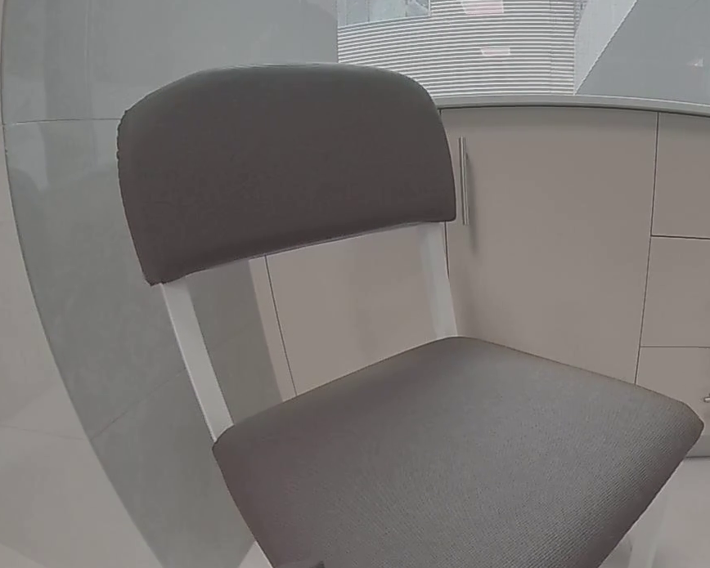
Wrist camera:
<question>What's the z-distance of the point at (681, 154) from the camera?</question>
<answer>~57.5 centimetres</answer>
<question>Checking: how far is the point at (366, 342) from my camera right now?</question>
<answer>~89.3 centimetres</answer>
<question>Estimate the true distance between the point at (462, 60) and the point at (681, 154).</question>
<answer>~79.0 centimetres</answer>
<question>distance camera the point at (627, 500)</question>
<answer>~22.4 centimetres</answer>
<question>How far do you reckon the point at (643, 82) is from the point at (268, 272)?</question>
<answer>~113.0 centimetres</answer>
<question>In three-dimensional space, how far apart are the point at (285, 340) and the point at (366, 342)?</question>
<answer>~18.8 centimetres</answer>
